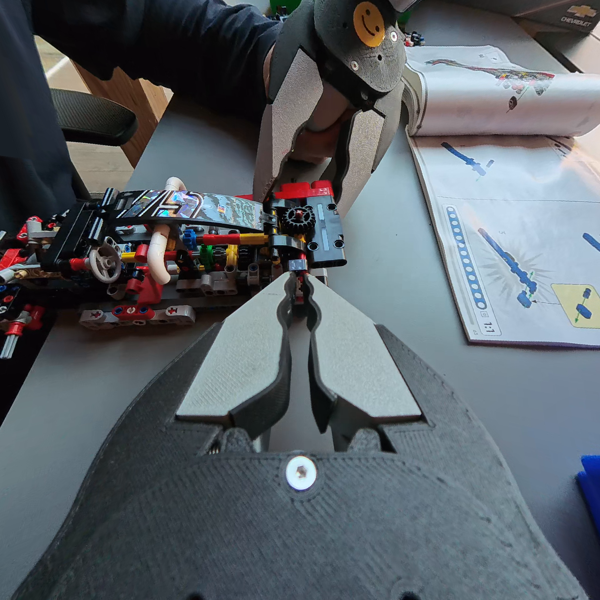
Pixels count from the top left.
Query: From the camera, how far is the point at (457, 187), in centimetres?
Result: approximately 24.7 centimetres
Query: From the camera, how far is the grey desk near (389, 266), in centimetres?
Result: approximately 20.6 centimetres
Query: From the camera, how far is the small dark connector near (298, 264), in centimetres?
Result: approximately 14.9 centimetres
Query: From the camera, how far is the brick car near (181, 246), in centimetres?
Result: approximately 15.8 centimetres
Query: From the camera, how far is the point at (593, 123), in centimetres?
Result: approximately 26.8 centimetres
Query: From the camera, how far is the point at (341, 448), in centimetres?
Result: approximately 13.9 centimetres
